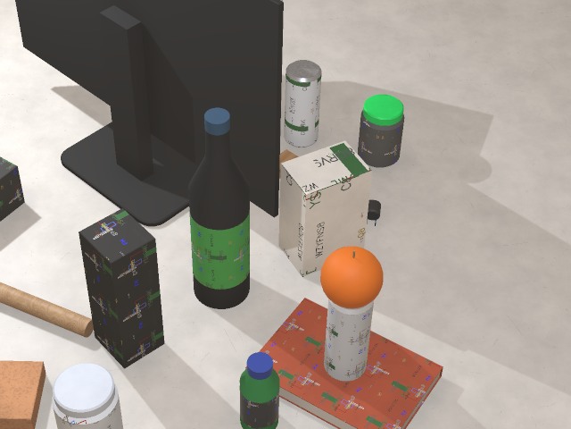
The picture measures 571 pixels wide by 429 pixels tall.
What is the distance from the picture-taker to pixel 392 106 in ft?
5.341

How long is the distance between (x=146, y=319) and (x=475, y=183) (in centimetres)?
57.1

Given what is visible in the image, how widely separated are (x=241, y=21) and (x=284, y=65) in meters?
0.556

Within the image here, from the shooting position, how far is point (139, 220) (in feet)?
5.170

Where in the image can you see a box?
(123, 286)

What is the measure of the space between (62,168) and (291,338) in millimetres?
482

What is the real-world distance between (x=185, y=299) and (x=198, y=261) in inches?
3.27

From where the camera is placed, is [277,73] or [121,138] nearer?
[277,73]

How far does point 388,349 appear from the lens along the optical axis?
1.401 meters

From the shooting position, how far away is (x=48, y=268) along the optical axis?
1.516 meters

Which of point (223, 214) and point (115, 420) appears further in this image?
point (223, 214)

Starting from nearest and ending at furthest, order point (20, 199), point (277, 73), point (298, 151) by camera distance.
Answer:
point (277, 73), point (20, 199), point (298, 151)

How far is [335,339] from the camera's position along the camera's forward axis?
1311 mm

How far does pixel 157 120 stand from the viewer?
1.560 m

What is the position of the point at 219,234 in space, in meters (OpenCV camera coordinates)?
(-0.082, 0.025, 1.372)

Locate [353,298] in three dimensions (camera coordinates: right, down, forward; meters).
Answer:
(0.076, 0.093, 1.234)

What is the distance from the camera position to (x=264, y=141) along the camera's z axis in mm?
1399

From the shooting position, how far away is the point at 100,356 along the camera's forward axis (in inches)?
55.54
